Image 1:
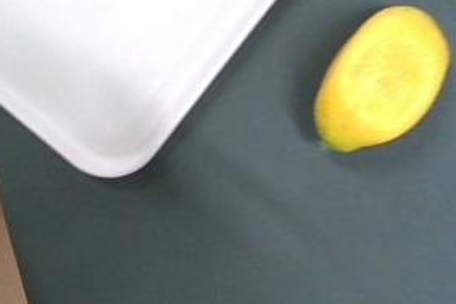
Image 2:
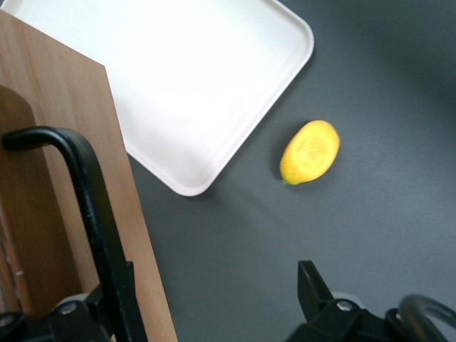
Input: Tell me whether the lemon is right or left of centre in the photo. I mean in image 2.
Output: right
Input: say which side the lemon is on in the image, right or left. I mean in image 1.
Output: right
